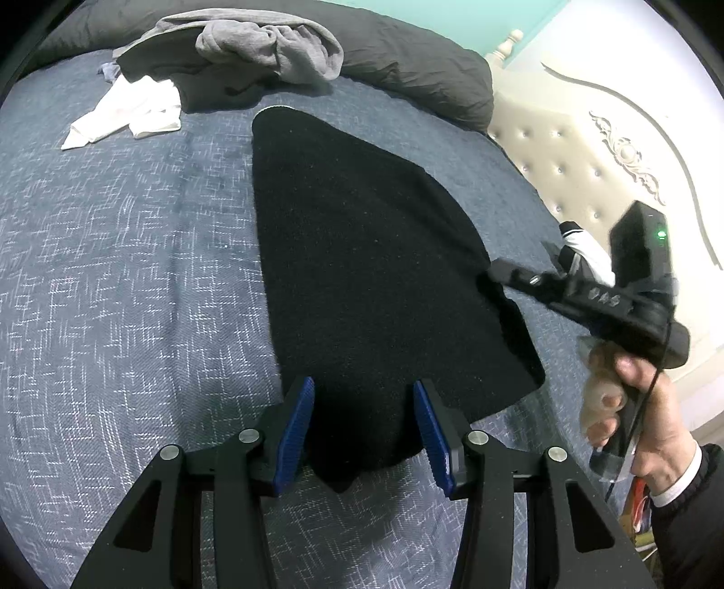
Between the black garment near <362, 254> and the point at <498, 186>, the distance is 63.3 centimetres.
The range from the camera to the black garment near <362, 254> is 19.0 centimetres.
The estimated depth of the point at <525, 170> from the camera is 78.5 centimetres.
